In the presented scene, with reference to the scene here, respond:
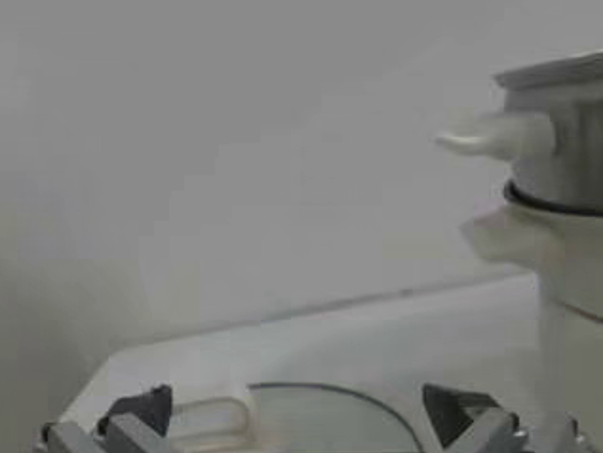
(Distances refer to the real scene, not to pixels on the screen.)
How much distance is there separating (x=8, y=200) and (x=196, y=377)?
1.054 feet

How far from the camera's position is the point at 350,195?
0.700m

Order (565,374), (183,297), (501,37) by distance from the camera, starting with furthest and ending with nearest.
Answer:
(183,297) → (501,37) → (565,374)

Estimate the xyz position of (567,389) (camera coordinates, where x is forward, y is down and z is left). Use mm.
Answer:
(351, 90, -146)

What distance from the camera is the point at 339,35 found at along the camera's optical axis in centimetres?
67.0

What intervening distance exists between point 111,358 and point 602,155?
0.565 m

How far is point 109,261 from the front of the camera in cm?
72.1

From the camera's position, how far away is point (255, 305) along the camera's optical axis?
0.725 metres

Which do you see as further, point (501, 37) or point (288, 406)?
point (501, 37)

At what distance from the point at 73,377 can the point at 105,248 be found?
0.171 metres

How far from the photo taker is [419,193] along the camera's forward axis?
2.289ft

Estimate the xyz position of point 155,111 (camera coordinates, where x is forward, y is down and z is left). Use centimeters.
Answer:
(68.9, -12.6, 16.2)

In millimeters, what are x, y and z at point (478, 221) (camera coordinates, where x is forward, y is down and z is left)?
(382, -2, -105)

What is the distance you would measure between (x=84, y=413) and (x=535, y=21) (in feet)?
1.928

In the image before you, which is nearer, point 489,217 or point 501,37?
point 489,217

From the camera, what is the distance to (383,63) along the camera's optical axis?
67.4 cm

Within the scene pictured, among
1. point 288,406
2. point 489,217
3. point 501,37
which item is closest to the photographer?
point 489,217

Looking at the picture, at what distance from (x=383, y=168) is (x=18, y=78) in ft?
1.367

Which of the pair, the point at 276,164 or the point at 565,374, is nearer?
the point at 565,374

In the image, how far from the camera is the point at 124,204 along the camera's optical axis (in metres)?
0.708

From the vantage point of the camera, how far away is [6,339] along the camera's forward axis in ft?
2.431

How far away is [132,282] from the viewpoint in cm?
72.4

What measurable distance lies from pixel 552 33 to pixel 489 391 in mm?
393
